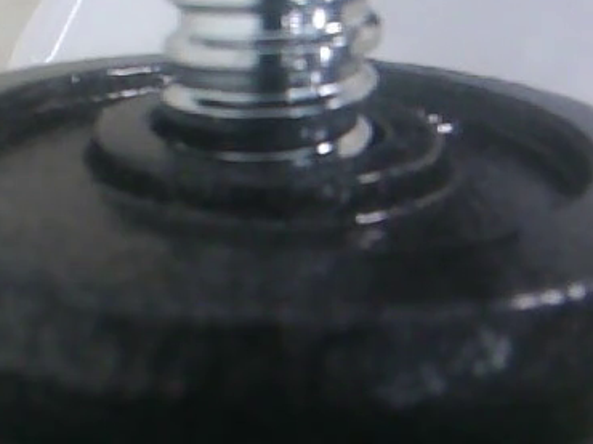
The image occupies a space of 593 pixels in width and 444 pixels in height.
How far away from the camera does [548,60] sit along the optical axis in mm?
241

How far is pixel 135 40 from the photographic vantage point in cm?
27.4

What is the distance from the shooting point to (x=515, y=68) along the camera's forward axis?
0.243 m

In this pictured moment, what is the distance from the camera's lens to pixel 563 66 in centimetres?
24.0

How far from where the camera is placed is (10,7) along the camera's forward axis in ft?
0.950

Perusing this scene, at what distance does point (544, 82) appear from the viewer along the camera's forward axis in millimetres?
240

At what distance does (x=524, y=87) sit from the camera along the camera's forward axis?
240mm

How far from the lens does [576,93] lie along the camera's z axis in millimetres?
237

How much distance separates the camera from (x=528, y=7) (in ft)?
0.807
